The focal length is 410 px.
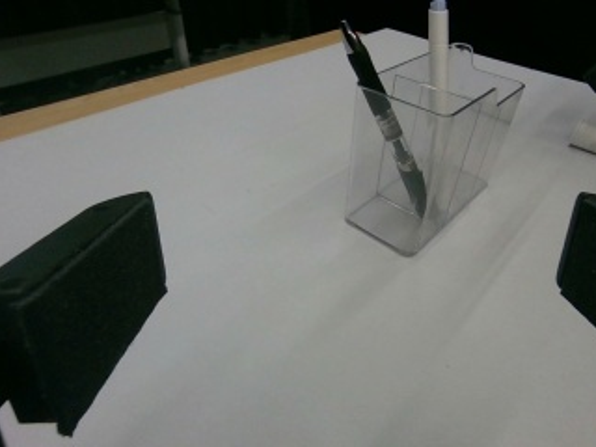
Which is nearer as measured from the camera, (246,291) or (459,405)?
(459,405)

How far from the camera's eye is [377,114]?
0.227 metres

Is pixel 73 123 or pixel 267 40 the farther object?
pixel 267 40

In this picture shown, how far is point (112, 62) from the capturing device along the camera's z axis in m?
1.741

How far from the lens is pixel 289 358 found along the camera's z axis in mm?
211

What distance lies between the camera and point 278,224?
29.3 cm

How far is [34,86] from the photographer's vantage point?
1603mm

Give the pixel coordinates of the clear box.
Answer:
(431, 157)

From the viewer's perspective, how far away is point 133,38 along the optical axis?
1713 millimetres

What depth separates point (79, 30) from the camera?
158.4 centimetres

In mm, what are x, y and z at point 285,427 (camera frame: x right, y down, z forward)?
(-5, 93, 184)

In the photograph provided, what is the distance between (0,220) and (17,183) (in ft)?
0.148

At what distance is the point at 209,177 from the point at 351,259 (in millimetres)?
143

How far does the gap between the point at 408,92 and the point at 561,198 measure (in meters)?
0.173

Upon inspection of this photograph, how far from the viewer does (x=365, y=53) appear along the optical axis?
22.0 centimetres

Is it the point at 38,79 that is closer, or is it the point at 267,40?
the point at 38,79

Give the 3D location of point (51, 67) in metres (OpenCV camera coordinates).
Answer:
(-0.918, -0.582, 1.585)

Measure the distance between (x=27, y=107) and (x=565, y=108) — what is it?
1807 mm
